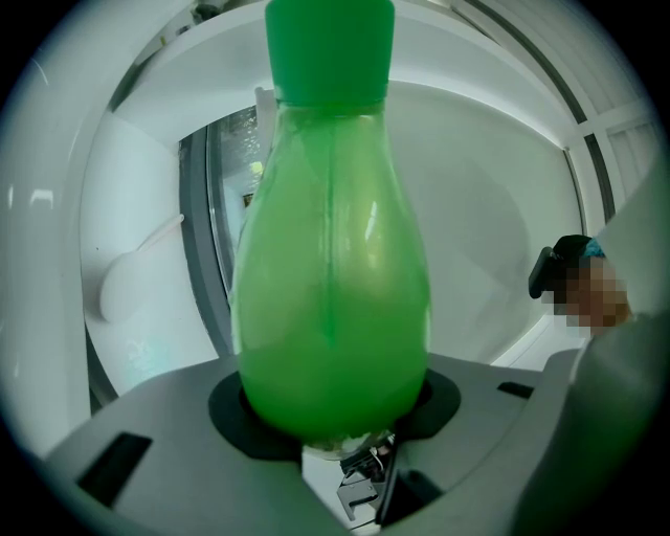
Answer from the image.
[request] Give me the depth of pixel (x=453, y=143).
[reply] 25.7 cm
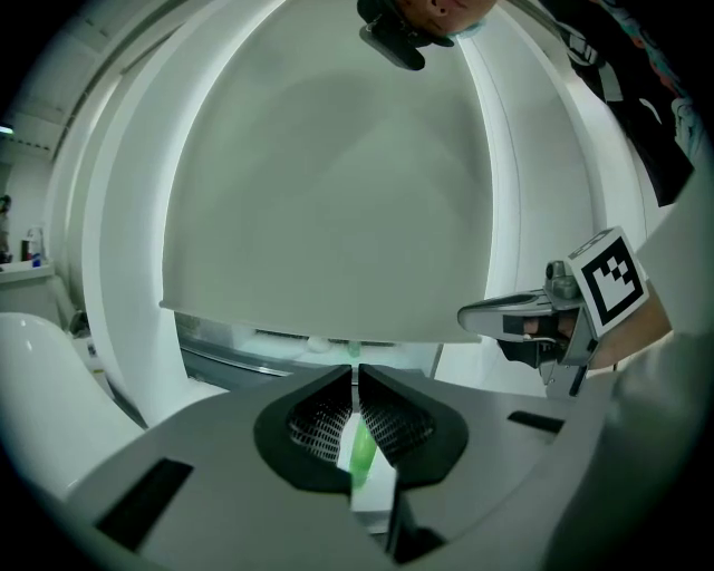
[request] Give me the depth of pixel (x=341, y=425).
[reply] 9.3 cm
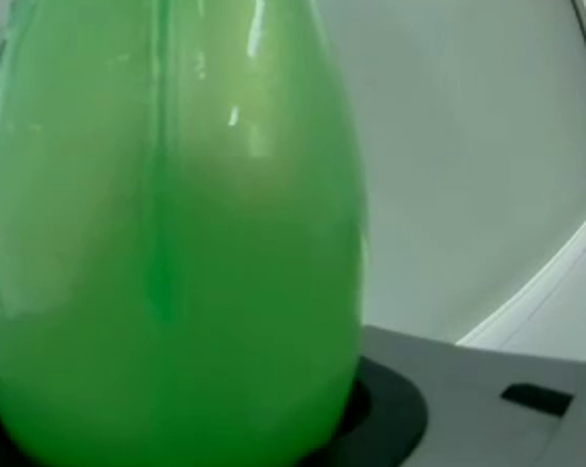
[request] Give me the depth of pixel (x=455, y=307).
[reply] 59.9 cm
